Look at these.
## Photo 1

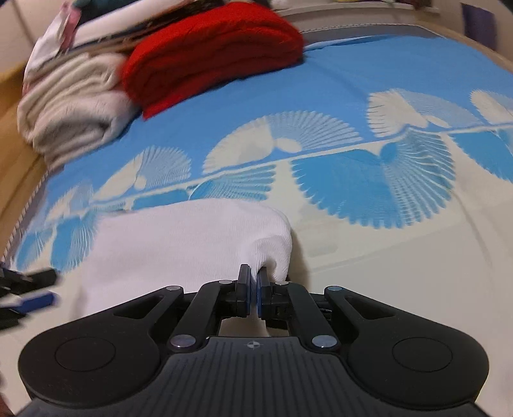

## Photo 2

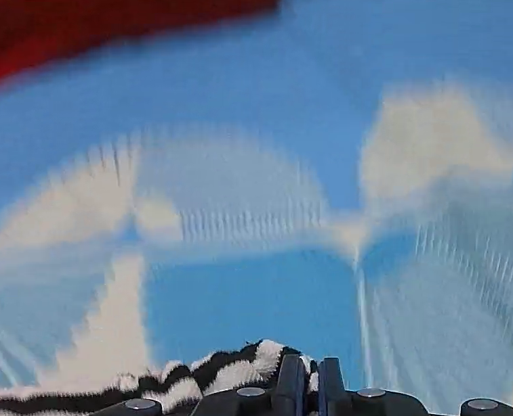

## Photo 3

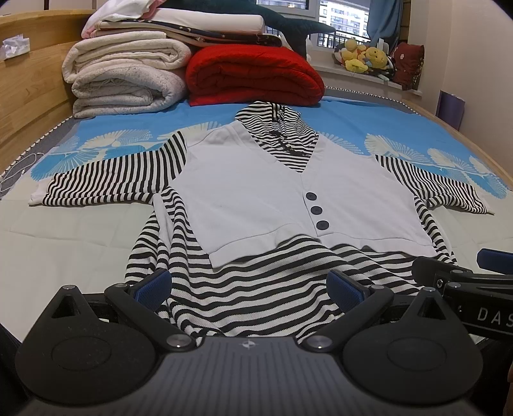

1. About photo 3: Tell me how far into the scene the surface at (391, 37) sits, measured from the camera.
roughly 1379 millimeters
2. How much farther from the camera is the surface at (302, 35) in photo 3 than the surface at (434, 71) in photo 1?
444 millimeters
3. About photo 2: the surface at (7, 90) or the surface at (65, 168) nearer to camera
the surface at (65, 168)
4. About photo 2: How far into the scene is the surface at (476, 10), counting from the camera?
roughly 631 millimeters
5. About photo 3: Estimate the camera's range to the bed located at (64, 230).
roughly 311 millimeters
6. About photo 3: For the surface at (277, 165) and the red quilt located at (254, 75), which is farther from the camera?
the red quilt located at (254, 75)
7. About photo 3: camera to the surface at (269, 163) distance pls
roughly 489 millimeters
